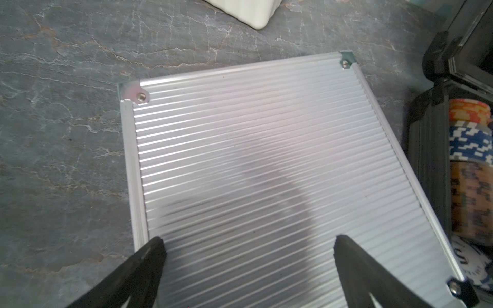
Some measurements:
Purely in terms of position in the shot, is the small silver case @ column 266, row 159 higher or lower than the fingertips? higher
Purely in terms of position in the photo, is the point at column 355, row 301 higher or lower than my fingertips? lower
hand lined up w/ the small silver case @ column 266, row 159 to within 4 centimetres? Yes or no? yes
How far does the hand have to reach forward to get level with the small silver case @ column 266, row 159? 4.7 centimetres
